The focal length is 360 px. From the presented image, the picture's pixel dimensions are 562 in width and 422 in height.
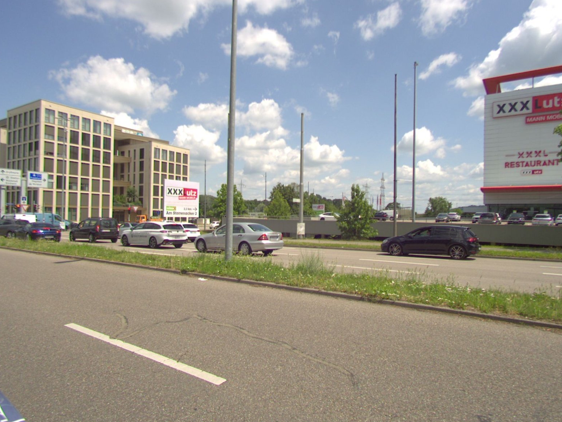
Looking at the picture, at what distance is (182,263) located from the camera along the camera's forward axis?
10166 millimetres

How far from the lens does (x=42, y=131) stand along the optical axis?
7773 centimetres

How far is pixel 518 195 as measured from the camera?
2739 inches

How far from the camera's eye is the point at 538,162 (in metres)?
67.9

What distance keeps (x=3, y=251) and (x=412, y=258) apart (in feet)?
58.8

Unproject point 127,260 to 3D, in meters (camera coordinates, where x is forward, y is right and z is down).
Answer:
(10.92, -4.68, 1.45)

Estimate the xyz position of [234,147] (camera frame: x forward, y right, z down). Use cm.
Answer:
(948, -123, -163)

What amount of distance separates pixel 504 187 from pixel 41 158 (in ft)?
307

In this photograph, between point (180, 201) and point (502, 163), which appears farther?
point (502, 163)

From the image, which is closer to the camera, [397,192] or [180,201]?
[397,192]

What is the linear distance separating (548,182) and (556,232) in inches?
2097

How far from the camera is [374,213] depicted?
26.5 meters

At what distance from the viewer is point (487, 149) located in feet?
238

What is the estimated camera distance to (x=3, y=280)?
837cm

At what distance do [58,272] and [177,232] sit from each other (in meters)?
9.53

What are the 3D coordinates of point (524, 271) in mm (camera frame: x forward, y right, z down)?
(11370, 7563, 1807)

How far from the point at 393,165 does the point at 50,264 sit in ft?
67.7

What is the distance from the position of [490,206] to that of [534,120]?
1695 cm

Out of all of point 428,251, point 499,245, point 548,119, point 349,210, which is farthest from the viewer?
point 548,119

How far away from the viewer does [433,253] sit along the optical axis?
15939 millimetres

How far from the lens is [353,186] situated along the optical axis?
90.7ft

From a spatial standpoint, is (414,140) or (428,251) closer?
(428,251)

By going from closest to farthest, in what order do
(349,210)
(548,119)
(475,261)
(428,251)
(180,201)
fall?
(475,261)
(428,251)
(349,210)
(180,201)
(548,119)
